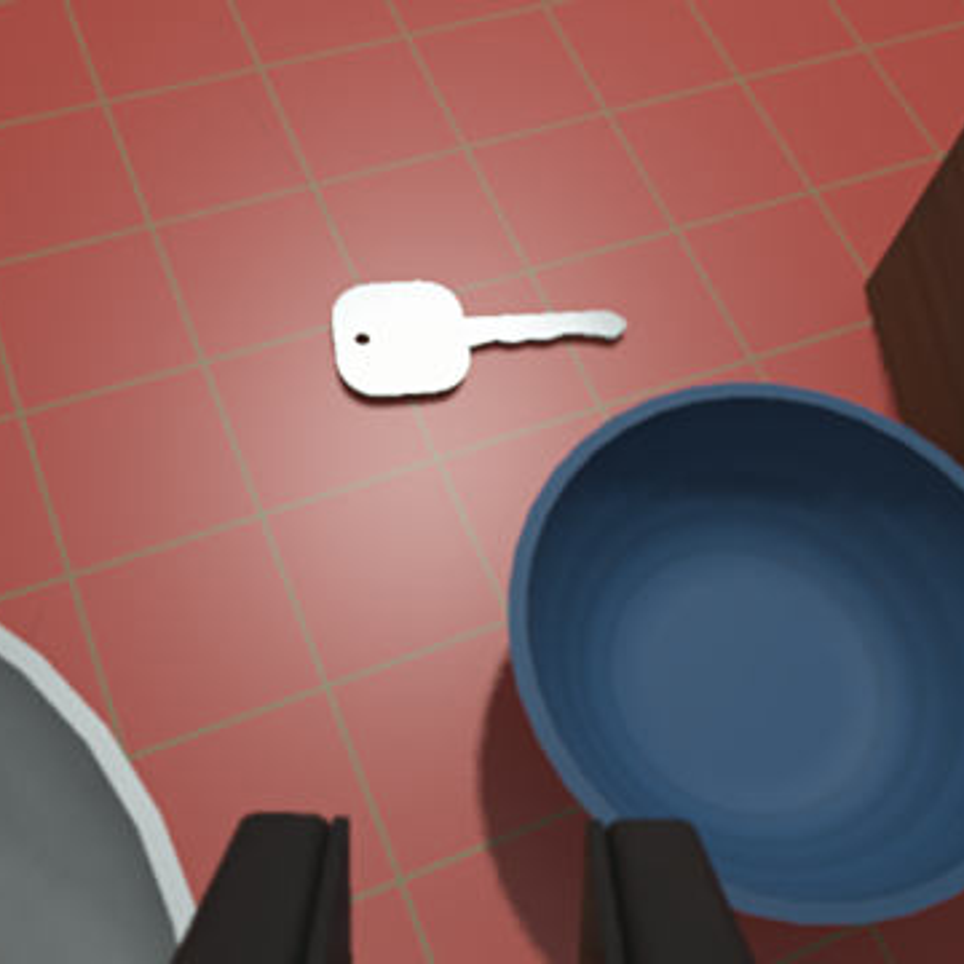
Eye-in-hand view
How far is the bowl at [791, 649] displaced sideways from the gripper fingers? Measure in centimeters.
right: 5.7

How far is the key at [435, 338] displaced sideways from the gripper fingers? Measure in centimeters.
left: 0.8

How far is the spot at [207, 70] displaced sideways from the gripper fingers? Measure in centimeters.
left: 6.0

